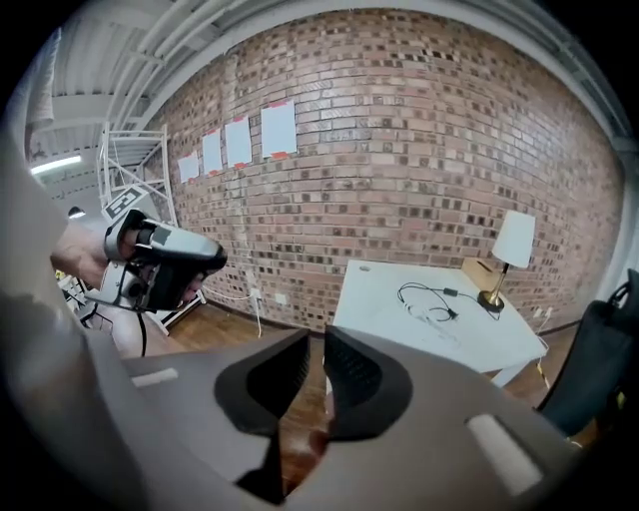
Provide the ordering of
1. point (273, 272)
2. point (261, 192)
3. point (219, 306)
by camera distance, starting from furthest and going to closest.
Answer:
point (219, 306) → point (273, 272) → point (261, 192)

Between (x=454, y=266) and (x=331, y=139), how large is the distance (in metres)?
0.96

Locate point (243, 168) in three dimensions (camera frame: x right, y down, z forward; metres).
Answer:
(-0.466, -0.530, 0.804)

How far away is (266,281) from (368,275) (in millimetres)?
769

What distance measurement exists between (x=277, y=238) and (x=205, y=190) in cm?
71.3

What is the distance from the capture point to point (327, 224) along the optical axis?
2.659ft

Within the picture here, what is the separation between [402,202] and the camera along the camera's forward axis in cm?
66.2

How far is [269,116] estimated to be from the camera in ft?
2.11

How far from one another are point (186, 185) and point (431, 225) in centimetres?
178.8

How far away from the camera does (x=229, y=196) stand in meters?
0.90

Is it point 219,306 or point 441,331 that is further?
point 219,306

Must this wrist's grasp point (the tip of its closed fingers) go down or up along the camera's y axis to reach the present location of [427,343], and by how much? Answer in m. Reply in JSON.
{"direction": "down", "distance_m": 0.180}

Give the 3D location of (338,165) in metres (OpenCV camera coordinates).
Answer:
(0.101, -0.435, 0.676)

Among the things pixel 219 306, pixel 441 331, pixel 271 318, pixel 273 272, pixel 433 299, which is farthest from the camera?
pixel 219 306

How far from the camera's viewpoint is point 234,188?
2.862ft

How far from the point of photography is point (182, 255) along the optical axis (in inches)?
4.94

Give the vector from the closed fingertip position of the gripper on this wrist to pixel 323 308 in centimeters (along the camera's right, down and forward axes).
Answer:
(4.7, 34.9, 95.1)

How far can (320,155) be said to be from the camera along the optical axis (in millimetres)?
677

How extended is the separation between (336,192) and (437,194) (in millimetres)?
508

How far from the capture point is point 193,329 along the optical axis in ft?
3.85

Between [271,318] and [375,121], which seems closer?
[375,121]

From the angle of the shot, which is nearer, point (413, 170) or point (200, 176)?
point (413, 170)

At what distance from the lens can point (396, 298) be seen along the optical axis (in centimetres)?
52.8

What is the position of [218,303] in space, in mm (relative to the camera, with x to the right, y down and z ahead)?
(-1118, 561, 1458)

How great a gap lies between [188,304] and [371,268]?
1918 millimetres

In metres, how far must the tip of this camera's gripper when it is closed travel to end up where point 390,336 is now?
0.39

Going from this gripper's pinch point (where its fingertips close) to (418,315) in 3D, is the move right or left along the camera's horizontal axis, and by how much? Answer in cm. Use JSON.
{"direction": "right", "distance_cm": 32.1}
